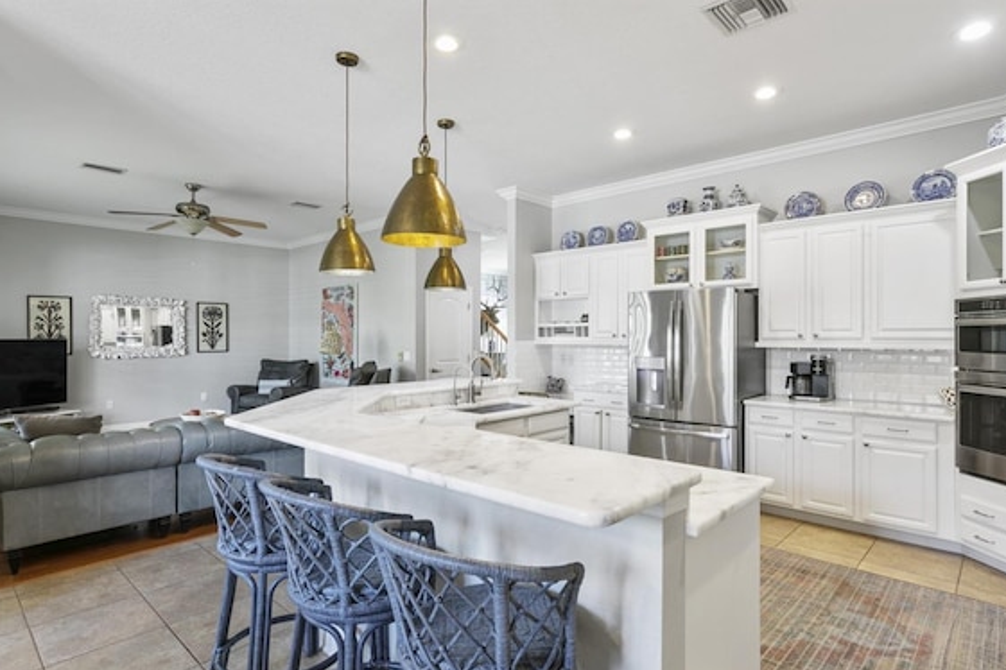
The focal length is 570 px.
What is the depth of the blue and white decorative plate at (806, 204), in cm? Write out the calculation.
Opposite edges: (783, 207), (823, 201)
True span ≈ 31.0 cm
Span in the image = √((823 - 783)² + (207 - 201)²) = 40 px
Depth = focal length × true span / span in the image = 570 × 31.0 / 40 = 441.8 cm
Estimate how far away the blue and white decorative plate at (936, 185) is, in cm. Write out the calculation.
Opposite edges: (911, 188), (956, 182)
True span ≈ 30.6 cm
Span in the image = √((956 - 911)² + (188 - 182)²) = 45 px
Depth = focal length × true span / span in the image = 570 × 30.6 / 45 = 387.6 cm
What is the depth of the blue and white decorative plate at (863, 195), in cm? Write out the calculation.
Opposite edges: (844, 199), (887, 192)
True span ≈ 31.8 cm
Span in the image = √((887 - 844)² + (199 - 192)²) = 44 px
Depth = focal length × true span / span in the image = 570 × 31.8 / 44 = 412.0 cm
